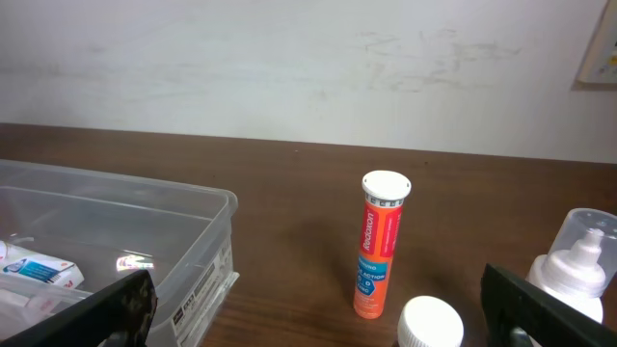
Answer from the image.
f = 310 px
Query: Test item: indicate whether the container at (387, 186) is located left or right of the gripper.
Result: Right.
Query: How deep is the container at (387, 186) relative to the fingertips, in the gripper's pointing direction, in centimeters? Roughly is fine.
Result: 12 cm.
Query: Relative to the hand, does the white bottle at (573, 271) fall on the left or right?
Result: Right.
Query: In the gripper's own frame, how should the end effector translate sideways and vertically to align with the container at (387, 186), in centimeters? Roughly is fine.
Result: Right by 6 cm, down by 3 cm.
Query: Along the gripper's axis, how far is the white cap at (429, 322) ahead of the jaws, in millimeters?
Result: 36 mm.
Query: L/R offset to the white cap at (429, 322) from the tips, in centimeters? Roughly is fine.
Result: Right by 6 cm.
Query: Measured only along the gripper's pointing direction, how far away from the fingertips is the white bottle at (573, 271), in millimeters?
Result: 70 mm.
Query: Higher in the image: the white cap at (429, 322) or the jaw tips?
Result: The jaw tips.
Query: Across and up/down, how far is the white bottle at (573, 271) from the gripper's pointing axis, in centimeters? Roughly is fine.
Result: Right by 16 cm, down by 6 cm.
